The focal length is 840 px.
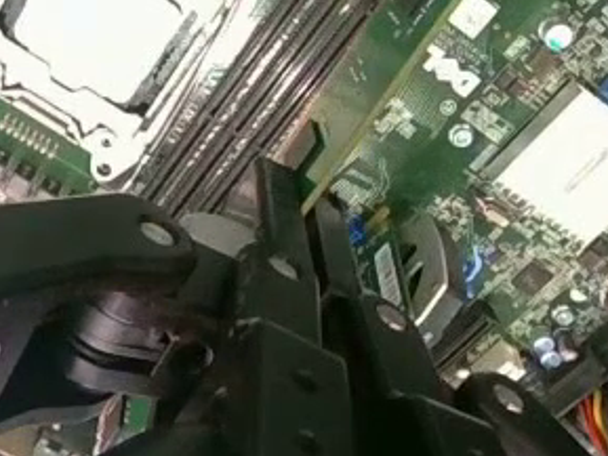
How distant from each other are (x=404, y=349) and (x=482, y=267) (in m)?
0.20

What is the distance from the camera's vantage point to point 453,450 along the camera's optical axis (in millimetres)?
94

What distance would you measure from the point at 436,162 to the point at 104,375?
0.676 feet

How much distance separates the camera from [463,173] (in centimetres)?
29.7

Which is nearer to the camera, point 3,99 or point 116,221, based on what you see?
point 116,221

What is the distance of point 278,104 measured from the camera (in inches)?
10.99

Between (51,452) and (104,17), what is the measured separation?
176mm

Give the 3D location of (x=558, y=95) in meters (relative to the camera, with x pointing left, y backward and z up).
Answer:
(-0.082, -0.279, 0.043)

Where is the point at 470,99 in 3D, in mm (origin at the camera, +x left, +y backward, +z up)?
(-54, -283, 42)

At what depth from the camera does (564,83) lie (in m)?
0.28

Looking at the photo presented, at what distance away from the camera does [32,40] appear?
0.26 metres

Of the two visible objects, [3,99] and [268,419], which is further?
[3,99]

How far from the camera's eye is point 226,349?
0.341ft

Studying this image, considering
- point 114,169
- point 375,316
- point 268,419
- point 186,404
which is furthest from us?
point 114,169

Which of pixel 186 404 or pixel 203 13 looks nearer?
pixel 186 404

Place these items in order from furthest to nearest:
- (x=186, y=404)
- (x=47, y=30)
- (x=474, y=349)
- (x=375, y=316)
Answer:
(x=474, y=349) → (x=47, y=30) → (x=375, y=316) → (x=186, y=404)

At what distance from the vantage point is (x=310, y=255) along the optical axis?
138 mm

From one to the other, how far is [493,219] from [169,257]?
8.21 inches

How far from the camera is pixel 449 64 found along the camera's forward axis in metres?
0.28

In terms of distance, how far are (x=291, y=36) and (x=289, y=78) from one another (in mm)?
14

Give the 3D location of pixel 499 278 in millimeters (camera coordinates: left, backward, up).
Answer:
(-73, -319, -19)

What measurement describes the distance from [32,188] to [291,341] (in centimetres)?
21.7

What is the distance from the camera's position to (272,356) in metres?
0.09
